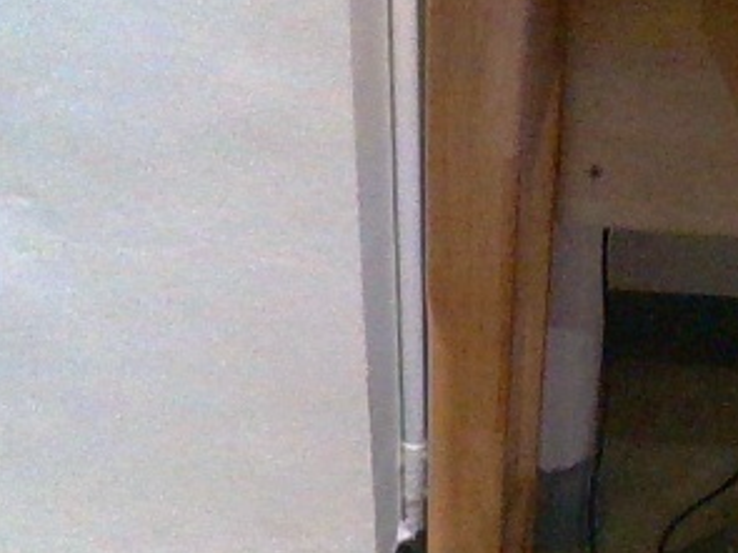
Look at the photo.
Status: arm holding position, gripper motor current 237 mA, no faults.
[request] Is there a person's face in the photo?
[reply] No, there isn't.
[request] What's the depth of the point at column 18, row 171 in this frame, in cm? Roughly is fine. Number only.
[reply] 77
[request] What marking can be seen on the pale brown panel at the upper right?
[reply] It has a small dark spot on it.
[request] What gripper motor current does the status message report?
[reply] The reported gripper motor current is 237 mA.
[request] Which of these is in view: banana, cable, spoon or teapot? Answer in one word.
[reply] Cable
